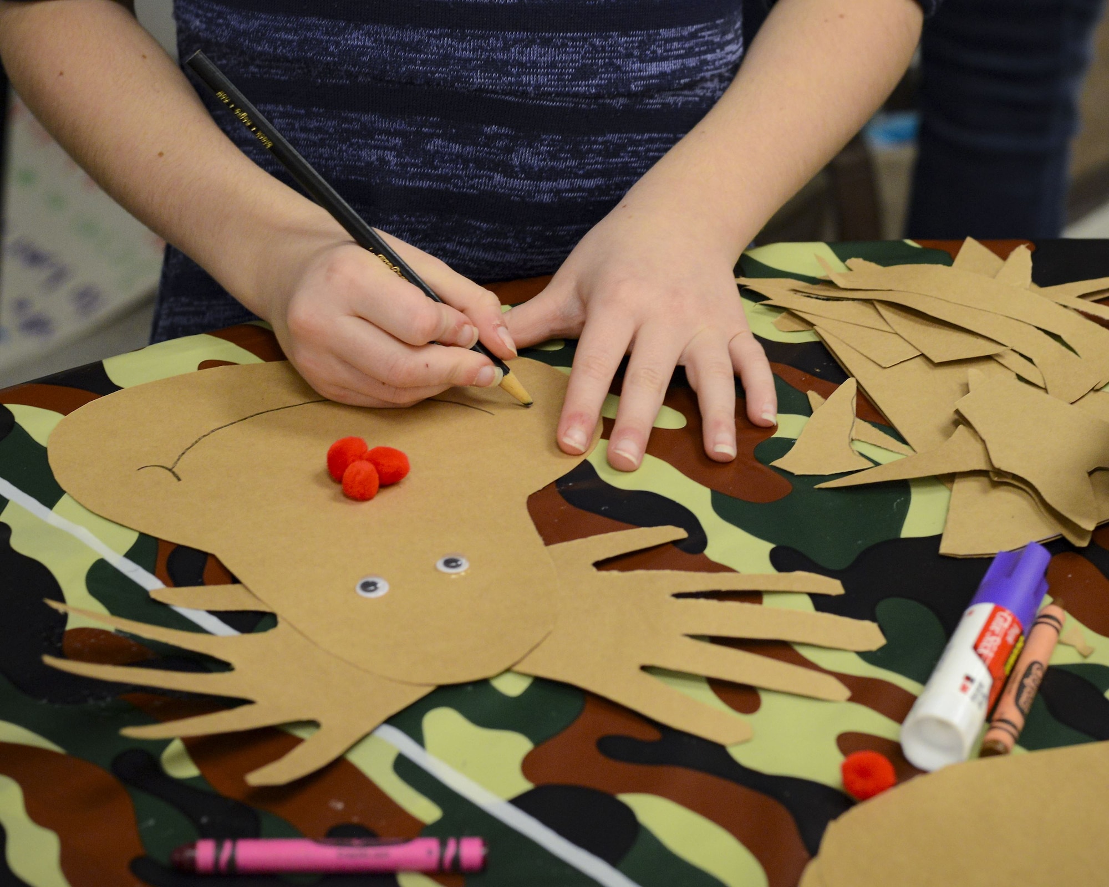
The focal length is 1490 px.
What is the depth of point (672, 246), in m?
0.61
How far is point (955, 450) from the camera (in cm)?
53.1
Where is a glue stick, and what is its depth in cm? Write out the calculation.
Location: (976, 659)
Endpoints: (920, 768), (1036, 544)
Size in the image = √((1036 − 920)² + (768 − 544)²) = 252 px
Real size ≈ 7.4 cm
Depth = focal length × real size / size in the image = 1490 × 7.4 / 252 = 43.8 cm
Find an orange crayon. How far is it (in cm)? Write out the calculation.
Location: (1022, 683)
Endpoints: (988, 756), (1058, 604)
Size in the image = √((1058 − 988)² + (756 − 604)²) = 167 px
Real size ≈ 4.9 cm
Depth = focal length × real size / size in the image = 1490 × 4.9 / 167 = 43.7 cm
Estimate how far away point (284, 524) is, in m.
0.49
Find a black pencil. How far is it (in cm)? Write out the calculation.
Location: (328, 196)
Endpoints: (188, 56), (528, 406)
Size in the image = √((528 − 188)² + (406 − 56)²) = 488 px
Real size ≈ 18.2 cm
Depth = focal length × real size / size in the image = 1490 × 18.2 / 488 = 55.6 cm
